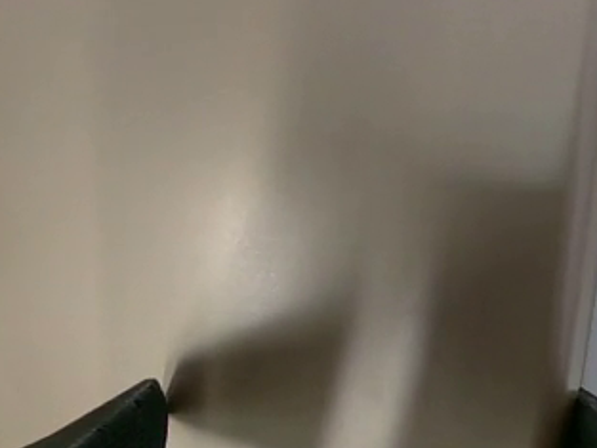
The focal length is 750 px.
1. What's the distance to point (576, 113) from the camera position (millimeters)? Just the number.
111
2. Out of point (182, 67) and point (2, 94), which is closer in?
point (182, 67)
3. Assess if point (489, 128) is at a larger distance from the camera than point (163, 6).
no
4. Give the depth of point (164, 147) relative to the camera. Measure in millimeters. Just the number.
146
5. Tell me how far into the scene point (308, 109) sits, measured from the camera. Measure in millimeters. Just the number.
130
